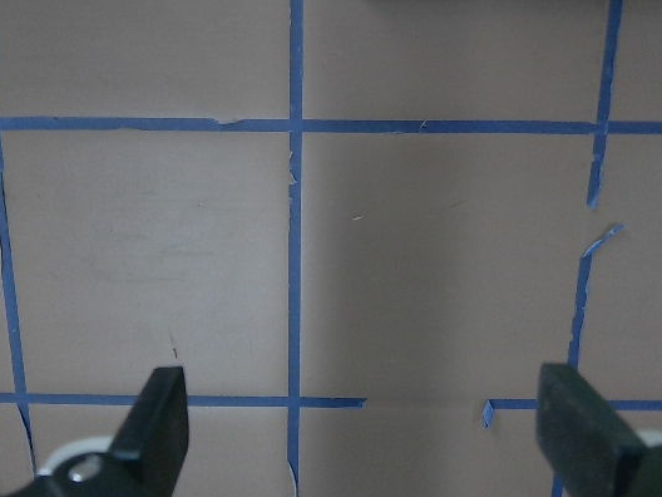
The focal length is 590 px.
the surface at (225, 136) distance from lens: 46 centimeters.
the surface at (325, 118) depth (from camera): 46 centimeters.
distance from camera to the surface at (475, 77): 45 centimeters.
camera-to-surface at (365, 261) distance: 49 centimeters.
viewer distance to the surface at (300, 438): 53 centimeters.
